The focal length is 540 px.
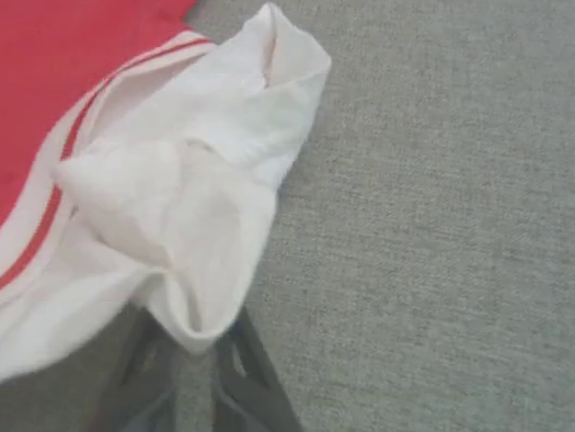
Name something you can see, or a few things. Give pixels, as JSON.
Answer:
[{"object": "crumpled sleeve", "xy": [195, 181]}]

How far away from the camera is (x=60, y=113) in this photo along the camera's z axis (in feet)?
0.556

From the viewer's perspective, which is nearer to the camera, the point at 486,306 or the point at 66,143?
the point at 486,306

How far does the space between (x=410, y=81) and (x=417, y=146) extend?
0.101ft

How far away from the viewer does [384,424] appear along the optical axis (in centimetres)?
11.3

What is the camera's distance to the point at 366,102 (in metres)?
0.178

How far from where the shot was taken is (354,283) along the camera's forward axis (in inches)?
5.25

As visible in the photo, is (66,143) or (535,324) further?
(66,143)

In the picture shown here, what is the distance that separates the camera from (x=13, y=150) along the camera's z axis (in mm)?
157

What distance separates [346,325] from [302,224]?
3.0 centimetres

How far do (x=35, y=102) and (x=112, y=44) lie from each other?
43 millimetres

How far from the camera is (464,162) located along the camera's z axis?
0.163 m

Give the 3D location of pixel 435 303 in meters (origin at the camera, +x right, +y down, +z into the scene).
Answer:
(0.033, 0.020, 0.132)

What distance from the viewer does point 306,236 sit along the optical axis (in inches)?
5.56

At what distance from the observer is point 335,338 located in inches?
4.87

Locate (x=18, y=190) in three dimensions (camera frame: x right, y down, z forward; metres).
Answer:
(-0.077, -0.008, 0.145)

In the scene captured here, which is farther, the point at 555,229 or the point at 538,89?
the point at 538,89

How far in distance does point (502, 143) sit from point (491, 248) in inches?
1.57
